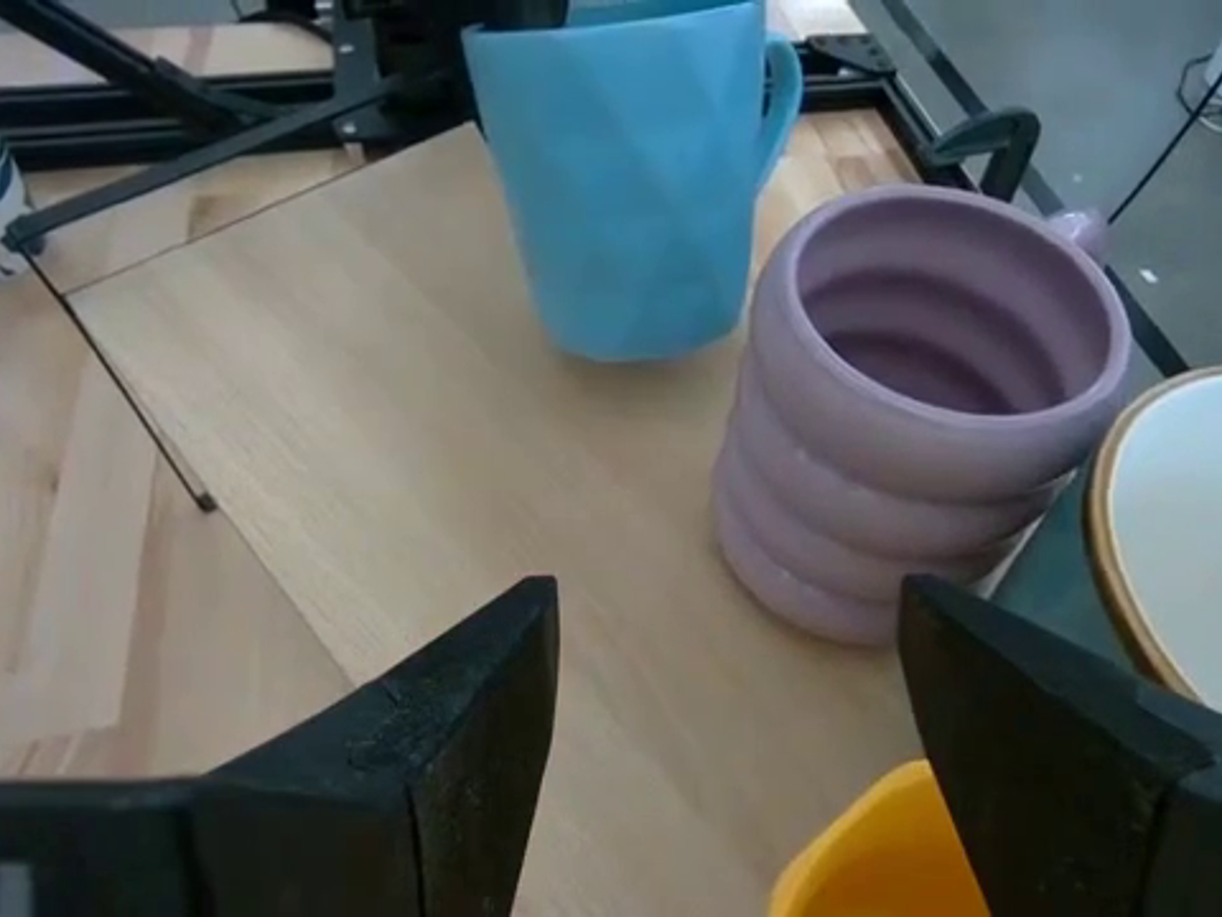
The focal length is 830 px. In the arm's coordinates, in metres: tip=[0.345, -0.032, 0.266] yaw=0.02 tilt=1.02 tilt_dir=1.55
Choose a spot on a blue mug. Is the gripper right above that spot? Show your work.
Blue mug: pixel (591, 143)
Going straight down, the gripper lands at: (669, 854)
Gap right in the image ≈ -0.028 m
Gap up in the image ≈ 0.159 m
Image right, in the arm's axes = (cos(yaw), sin(yaw)) = (cos(0.02), sin(0.02)) = (1.000, 0.020)
Image up, in the arm's axes = (-sin(yaw), cos(yaw)) = (-0.020, 1.000)
Move = gap right × image right + gap up × image up = -0.028 × (1.000, 0.020) + 0.159 × (-0.020, 1.000) = (-0.031, 0.158) m
Goal = tip + move = (0.345, -0.032) + (-0.031, 0.158) = (0.314, 0.126) m
Distance to move = √((-0.031)² + 0.158²) = 0.161 m
Lined up (within 0.02 m)? 0.161 ≥ 0.02, so no
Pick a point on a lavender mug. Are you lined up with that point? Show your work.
Lavender mug: pixel (935, 357)
Going straight down, the gripper lands at: (669, 854)
Gap right in the image ≈ 0.071 m
Gap up in the image ≈ 0.117 m
Image right, in the arm's axes = (cos(yaw), sin(yaw)) = (cos(0.02), sin(0.02)) = (1.000, 0.020)
Image up, in the arm's axes = (-sin(yaw), cos(yaw)) = (-0.020, 1.000)
Move = gap right × image right + gap up × image up = 0.071 × (1.000, 0.020) + 0.117 × (-0.020, 1.000) = (0.069, 0.118) m
Goal = tip + move = (0.345, -0.032) + (0.069, 0.118) = (0.414, 0.086) m
Distance to move = √(0.069² + 0.118²) = 0.137 m
Lined up (within 0.02 m)? 0.137 ≥ 0.02, so no
